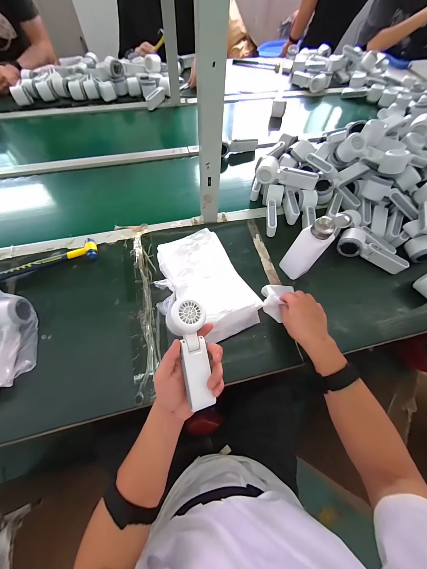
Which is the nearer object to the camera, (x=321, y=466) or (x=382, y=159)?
(x=382, y=159)

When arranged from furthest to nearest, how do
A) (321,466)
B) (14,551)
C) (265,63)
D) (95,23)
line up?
(95,23)
(265,63)
(321,466)
(14,551)

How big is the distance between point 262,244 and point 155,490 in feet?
1.761

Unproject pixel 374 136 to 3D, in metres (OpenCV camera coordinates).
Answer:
(0.456, -0.420, 0.608)

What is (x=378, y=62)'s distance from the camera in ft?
3.380

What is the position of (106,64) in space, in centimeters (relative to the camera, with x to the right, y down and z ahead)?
(-42.1, -86.7, 84.3)

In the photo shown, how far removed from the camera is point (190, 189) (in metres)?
0.689

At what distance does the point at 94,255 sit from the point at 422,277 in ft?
2.663

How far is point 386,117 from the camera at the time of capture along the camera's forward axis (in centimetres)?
64.1

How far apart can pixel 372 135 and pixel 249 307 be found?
2.046 feet

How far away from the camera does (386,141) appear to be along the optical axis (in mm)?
652

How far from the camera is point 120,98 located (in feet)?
2.960

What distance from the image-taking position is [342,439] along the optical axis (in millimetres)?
355

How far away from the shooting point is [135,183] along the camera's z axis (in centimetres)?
69.5

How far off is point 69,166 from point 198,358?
80.9cm

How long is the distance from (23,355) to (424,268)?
0.948 metres

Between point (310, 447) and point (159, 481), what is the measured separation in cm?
78.2

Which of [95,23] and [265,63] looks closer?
[265,63]

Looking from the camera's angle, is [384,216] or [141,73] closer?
[384,216]

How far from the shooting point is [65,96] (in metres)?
0.873

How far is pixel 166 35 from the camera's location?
760mm

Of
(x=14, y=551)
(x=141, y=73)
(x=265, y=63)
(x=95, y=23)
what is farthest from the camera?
(x=95, y=23)

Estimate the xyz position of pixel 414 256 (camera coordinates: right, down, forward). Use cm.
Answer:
(53.2, -7.5, 56.8)
